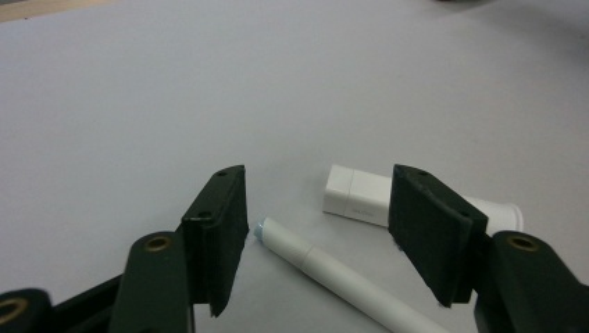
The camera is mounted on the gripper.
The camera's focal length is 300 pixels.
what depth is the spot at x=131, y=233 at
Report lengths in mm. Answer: 152 mm.
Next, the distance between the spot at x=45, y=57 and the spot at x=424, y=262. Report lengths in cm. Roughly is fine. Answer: 31 cm.
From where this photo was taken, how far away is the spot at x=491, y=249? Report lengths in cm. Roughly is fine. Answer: 7 cm.
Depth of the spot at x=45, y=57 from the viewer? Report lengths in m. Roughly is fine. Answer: 0.24 m.
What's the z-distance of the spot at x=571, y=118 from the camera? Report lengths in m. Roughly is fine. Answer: 0.22 m.
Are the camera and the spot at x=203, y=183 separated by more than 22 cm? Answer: No.
